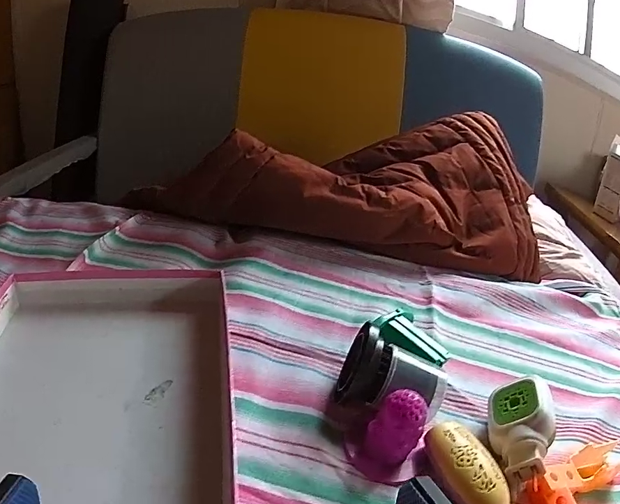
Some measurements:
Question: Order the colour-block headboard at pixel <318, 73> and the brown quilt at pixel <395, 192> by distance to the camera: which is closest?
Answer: brown quilt

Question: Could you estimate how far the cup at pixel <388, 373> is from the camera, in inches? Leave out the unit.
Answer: 10.0

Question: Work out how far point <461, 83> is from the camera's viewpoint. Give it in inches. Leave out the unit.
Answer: 36.7

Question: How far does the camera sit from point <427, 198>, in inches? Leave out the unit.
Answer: 20.6

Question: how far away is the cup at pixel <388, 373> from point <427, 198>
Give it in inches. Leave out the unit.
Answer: 12.6

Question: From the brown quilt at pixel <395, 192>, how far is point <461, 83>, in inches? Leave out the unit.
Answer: 24.3

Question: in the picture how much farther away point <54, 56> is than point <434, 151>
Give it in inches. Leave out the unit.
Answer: 20.3

